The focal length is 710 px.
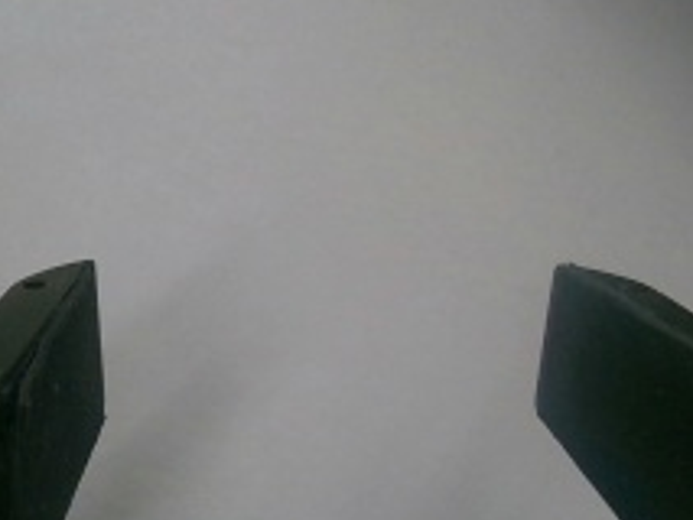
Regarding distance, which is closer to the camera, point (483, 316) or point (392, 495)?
point (392, 495)

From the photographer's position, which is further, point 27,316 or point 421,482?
point 421,482

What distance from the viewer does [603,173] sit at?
25.7 centimetres

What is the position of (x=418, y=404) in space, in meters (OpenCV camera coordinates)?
(0.017, 0.036, 0.179)

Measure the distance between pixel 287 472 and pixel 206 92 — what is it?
109 millimetres

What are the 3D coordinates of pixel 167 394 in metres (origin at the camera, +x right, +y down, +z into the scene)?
(-0.040, 0.030, 0.153)

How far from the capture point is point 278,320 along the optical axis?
17.4cm

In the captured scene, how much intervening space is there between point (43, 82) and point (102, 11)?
0.033 meters

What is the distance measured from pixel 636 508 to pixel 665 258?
6.88 inches

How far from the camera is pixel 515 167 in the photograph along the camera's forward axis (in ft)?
0.785

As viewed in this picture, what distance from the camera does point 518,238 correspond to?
0.733 feet

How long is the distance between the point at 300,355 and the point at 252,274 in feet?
0.079

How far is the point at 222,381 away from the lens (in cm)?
16.0

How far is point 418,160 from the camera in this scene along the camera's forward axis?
0.223m

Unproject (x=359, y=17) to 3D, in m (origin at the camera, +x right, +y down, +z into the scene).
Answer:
(0.003, -0.081, 0.245)

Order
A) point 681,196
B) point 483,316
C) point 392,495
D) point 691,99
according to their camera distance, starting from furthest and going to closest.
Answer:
point 691,99
point 681,196
point 483,316
point 392,495

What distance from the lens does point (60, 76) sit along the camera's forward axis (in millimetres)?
183

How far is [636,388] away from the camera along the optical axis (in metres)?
0.090

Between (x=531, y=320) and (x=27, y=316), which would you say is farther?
(x=531, y=320)

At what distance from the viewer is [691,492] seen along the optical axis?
0.265 ft

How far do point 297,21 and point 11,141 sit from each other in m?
0.104

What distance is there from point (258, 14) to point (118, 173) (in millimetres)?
80

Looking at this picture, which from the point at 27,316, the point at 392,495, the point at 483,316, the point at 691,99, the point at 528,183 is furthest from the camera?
the point at 691,99
